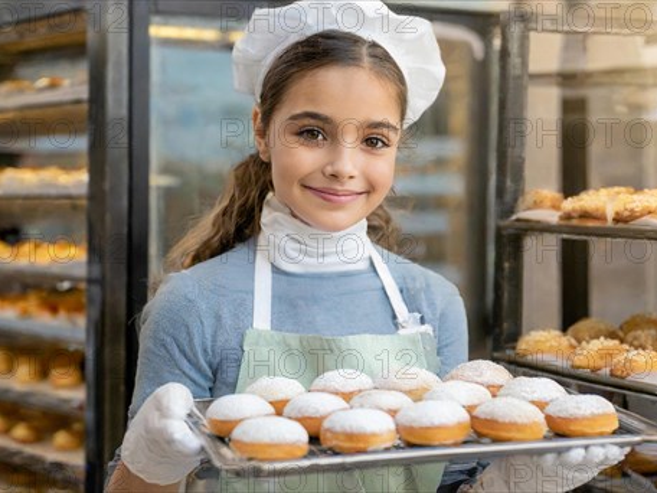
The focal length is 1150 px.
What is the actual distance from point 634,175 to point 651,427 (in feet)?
5.95

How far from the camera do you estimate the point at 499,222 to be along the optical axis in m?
2.95

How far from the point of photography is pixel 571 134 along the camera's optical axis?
3.86 m

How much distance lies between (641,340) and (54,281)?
71.7 inches

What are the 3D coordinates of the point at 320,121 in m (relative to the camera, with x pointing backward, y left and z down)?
(-2.10, 0.01, -0.23)

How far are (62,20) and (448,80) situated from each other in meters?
1.48

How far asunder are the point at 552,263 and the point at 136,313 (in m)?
1.45

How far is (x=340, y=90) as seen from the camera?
2123mm

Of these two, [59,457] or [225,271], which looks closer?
[225,271]

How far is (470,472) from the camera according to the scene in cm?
219

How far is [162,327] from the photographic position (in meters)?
2.11

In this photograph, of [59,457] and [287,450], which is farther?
[59,457]

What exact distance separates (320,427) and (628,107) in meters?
2.11

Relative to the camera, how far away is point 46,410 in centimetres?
400

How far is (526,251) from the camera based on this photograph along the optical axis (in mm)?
3103

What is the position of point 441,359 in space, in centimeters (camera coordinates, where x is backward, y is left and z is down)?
(-234, -23, 23)

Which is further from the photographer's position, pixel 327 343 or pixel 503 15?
pixel 503 15

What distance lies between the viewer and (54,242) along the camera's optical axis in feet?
12.7

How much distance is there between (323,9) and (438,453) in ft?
3.19

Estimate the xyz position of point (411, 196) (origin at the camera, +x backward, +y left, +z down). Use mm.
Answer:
(-4247, -306, -184)

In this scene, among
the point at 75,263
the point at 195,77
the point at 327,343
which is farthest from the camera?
the point at 195,77

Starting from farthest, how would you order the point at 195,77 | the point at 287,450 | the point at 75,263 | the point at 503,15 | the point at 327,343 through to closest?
the point at 195,77
the point at 75,263
the point at 503,15
the point at 327,343
the point at 287,450

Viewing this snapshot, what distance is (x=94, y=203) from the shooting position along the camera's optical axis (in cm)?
327
